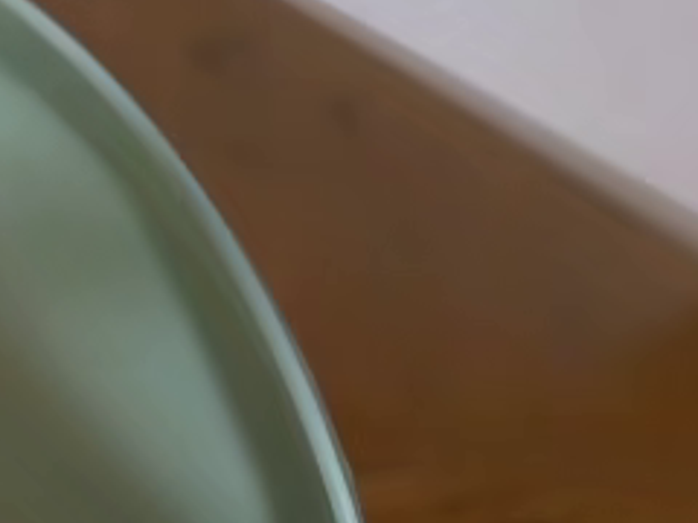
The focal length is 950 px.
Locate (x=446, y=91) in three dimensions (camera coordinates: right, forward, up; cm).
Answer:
(6.9, 67.9, 11.9)

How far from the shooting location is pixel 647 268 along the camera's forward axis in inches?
28.99

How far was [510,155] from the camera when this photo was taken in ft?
2.27

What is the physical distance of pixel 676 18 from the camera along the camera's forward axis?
25.00 inches

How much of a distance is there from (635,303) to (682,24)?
19.8cm

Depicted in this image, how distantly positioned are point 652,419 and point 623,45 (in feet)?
0.84

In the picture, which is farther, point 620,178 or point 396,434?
point 620,178

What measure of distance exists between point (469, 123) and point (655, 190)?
0.19m

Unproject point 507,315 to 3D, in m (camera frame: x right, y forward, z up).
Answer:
(0.099, 0.587, -0.034)

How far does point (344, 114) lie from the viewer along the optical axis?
58.8 centimetres

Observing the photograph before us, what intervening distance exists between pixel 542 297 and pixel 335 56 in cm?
20.6

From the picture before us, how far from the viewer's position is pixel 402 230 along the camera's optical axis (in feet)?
1.85

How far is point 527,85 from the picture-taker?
0.68 meters

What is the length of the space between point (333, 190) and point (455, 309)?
10.0cm

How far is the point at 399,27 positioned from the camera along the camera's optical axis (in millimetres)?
636

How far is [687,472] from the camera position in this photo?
0.62 meters

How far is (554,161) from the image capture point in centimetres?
73.2

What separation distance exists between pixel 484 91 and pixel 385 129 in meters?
0.11

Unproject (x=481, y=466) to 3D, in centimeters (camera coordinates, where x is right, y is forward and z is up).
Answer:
(7.1, 49.8, -11.0)
